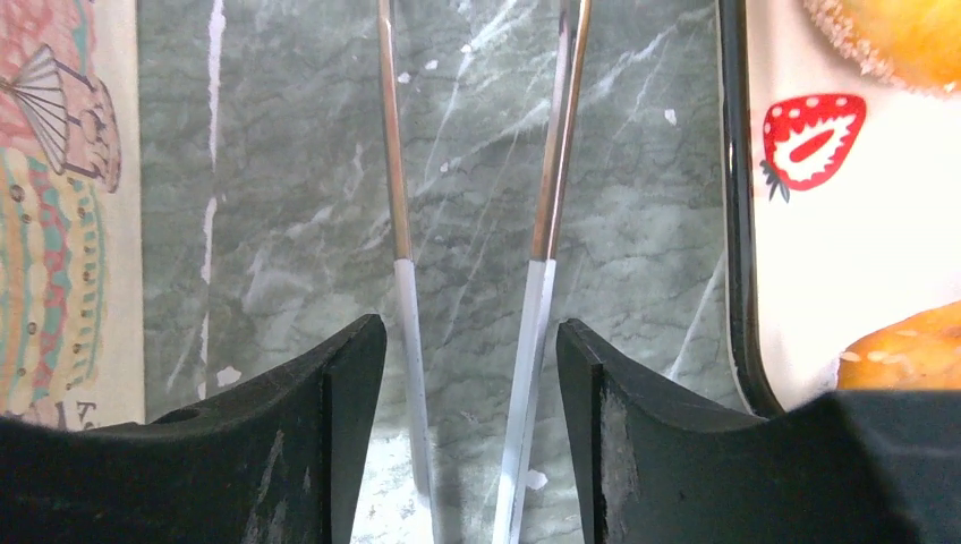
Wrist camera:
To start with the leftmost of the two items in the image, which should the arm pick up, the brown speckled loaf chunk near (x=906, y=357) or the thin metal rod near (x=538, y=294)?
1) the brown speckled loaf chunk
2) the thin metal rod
2) the thin metal rod

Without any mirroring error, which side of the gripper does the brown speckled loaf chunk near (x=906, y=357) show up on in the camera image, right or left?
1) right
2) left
1) right

